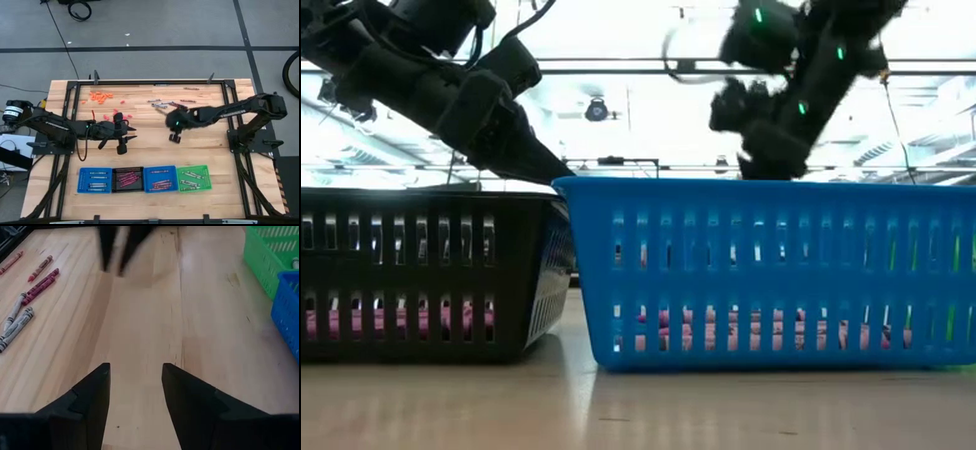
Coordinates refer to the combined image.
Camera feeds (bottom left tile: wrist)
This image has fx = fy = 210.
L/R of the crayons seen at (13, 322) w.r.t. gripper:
left
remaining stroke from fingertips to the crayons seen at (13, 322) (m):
0.205
